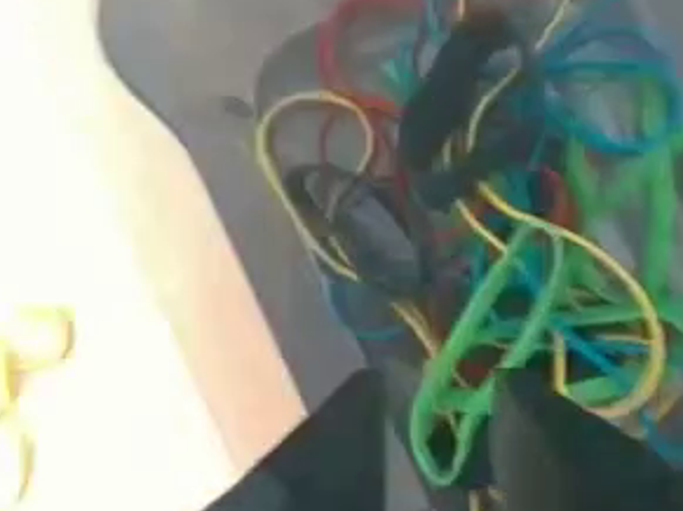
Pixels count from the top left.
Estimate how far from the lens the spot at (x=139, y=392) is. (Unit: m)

About 0.263 meters.

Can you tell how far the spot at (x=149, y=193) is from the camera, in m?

About 0.261 meters.

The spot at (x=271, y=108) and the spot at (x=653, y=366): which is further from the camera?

The spot at (x=271, y=108).

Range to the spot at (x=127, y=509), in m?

About 0.264 meters.

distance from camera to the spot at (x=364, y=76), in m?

About 0.243 meters.

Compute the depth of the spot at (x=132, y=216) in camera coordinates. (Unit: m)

About 0.262 meters.

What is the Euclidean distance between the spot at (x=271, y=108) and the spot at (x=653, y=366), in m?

About 0.141 meters.

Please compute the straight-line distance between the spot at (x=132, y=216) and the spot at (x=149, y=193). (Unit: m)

About 0.010 meters.

